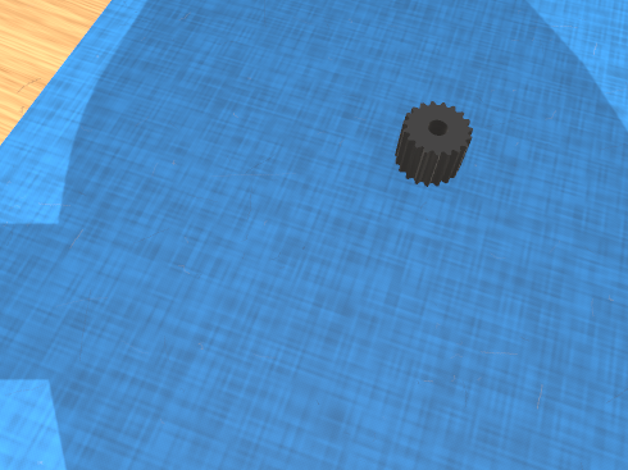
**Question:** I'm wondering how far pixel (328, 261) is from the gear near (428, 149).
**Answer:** Best guess: 5.0 centimeters.

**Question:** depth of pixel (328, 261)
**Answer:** Close to 20.5 centimeters.

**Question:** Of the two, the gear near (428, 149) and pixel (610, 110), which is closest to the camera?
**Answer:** It's the gear near (428, 149).

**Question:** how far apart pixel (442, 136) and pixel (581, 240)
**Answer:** Around 5.8 centimeters.

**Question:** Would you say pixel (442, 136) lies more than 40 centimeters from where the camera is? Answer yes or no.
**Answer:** no

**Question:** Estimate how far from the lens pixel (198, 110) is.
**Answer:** Depth: 23.4 centimeters.

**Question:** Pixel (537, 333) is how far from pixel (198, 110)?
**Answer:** Looks like 14.2 centimeters.

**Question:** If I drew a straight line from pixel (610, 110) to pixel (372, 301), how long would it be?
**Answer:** My estimate is 12.6 centimeters.

